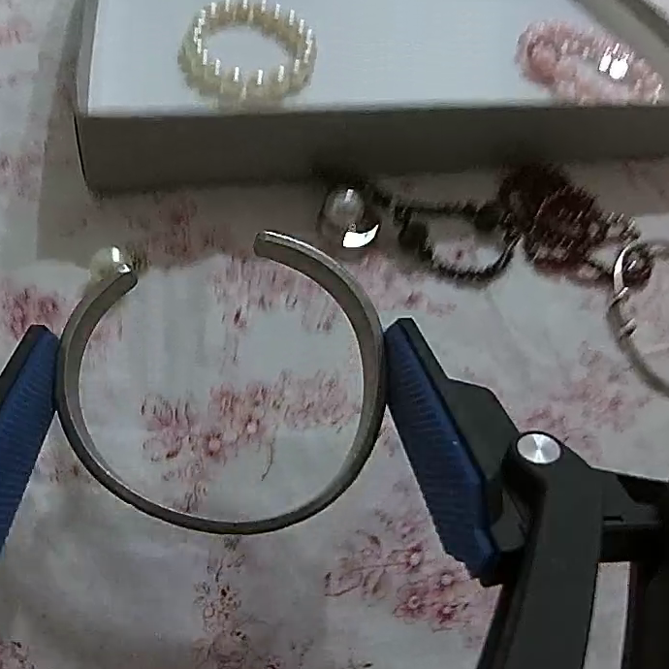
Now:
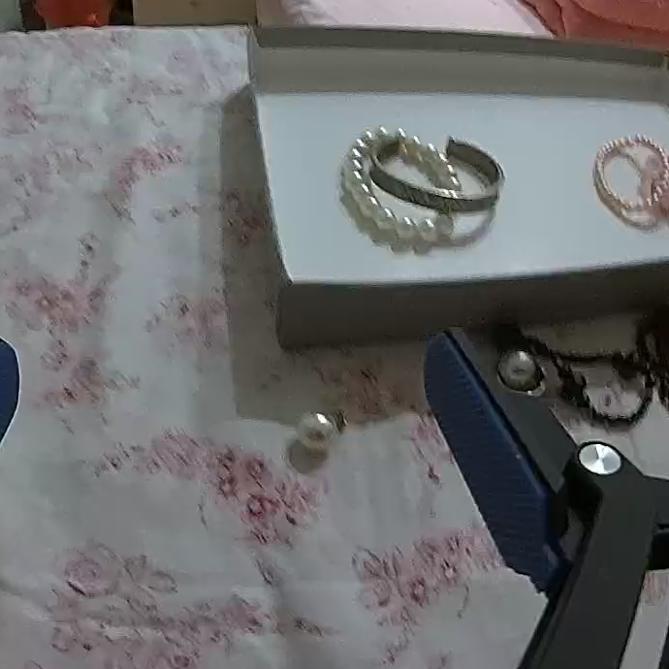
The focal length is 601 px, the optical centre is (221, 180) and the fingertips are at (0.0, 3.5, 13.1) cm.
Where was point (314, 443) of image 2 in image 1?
[105, 278]
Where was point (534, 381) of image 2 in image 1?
[364, 224]
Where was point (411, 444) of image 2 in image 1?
[217, 286]
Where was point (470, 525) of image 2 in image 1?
[280, 377]
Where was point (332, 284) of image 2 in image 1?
[126, 117]
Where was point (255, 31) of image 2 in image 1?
out of view
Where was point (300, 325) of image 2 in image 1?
[103, 165]
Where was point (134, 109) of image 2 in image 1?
out of view
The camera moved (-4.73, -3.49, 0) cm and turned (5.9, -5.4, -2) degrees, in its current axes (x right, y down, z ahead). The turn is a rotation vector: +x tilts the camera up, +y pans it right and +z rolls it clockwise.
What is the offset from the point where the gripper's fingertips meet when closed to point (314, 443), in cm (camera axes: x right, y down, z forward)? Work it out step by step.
Same point in image 1: (105, 278)
Lens distortion: large, but it has little effect on this depth
Corrected for the turn = (105, 278) rotated by (-5.9, 5.4, 2) degrees = (157, 338)
Parallax in x = 157 - 314 = -157 px
Pixels from centre = 157 - 221 = -64 px
Depth = (focal length * move right - pixels from centre * move ahead) / parallax = (601 * (-4.73) - (-64) * 0) / (-157) = (-2842.73 - 0) / (-157) = -2842.73 / (-157) = 18.1 cm
Right of the camera: about 3.0 cm
Down from the camera: about 8.6 cm
Offset = (right, down, depth) - fingertips = (3.0, 8.6, 18.1) - (0.0, 3.5, 13.1) = (3.0, 5.1, 5.0) cm
Is that point where the fingertips would close? no
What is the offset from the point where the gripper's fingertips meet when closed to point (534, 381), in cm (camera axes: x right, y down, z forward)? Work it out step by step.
Same point in image 1: (364, 224)
Lens distortion: too large to triangulate
Depth: about 18.4 cm
Right of the camera: about 11.2 cm
Down from the camera: about 7.2 cm
Offset = (right, down, depth) - fingertips = (11.2, 7.2, 18.4) - (0.0, 3.5, 13.1) = (11.2, 3.7, 5.3) cm
Is that point where the fingertips would close? no
